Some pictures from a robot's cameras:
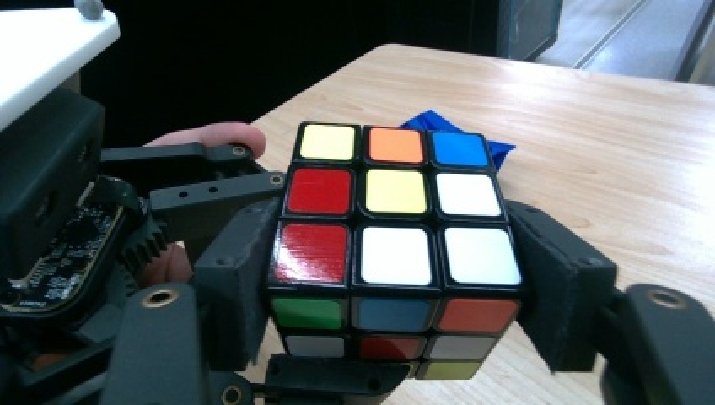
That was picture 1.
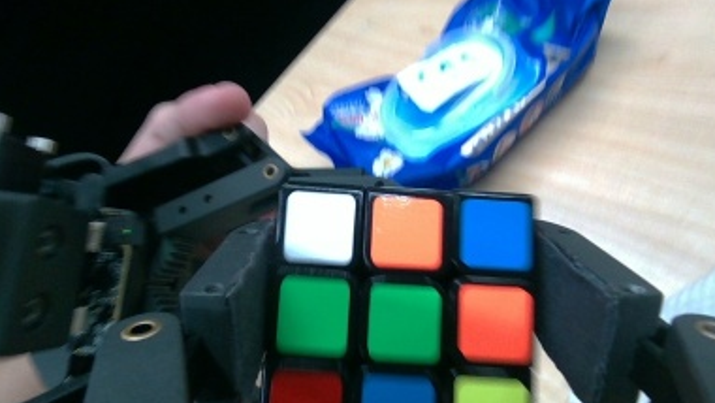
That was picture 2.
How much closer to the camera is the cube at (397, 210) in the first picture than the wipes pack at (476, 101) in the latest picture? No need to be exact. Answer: 18 centimeters
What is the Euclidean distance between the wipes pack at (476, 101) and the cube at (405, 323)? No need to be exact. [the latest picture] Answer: roughly 21 centimeters
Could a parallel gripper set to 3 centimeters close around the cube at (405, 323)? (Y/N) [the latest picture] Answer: Y
